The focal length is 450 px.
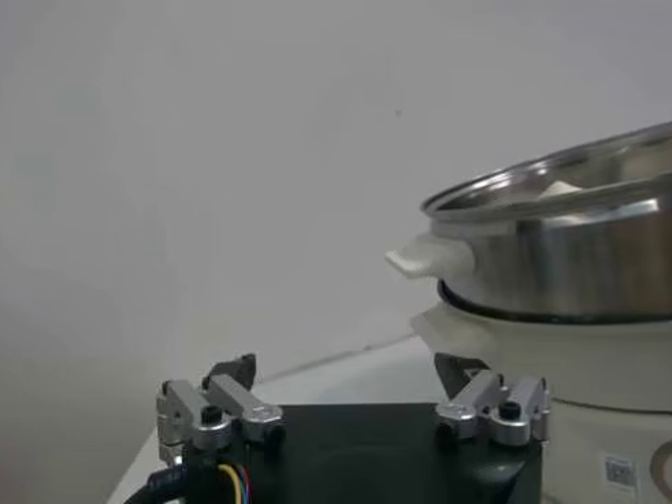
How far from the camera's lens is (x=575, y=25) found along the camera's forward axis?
2.090 feet

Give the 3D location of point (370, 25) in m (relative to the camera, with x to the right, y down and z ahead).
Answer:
(0.047, -0.311, 0.621)

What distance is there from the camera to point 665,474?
250 millimetres

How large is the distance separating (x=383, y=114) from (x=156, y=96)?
0.318 m

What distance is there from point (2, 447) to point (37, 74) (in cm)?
57.0

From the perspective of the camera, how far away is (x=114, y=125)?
24.35 inches

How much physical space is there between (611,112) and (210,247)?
0.616 meters

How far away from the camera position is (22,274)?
64.4 centimetres

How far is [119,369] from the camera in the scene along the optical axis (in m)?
0.678

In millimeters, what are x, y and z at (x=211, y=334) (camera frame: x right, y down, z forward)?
(-190, 126, 679)

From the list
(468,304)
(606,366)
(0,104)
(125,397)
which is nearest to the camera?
(606,366)

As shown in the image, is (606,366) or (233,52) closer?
(606,366)

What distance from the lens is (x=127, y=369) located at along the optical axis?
679mm

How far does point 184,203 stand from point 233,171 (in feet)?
0.279

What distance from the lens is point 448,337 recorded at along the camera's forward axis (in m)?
0.324

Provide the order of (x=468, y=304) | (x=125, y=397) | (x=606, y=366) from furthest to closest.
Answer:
(x=125, y=397)
(x=468, y=304)
(x=606, y=366)

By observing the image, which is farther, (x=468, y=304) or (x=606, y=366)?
(x=468, y=304)

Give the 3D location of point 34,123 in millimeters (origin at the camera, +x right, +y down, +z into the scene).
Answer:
(-420, -178, 610)

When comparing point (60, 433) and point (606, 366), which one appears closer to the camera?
point (606, 366)

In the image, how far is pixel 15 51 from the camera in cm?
59.2

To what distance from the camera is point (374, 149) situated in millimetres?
650

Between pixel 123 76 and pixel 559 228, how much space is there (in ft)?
1.953

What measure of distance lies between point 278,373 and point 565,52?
24.73 inches
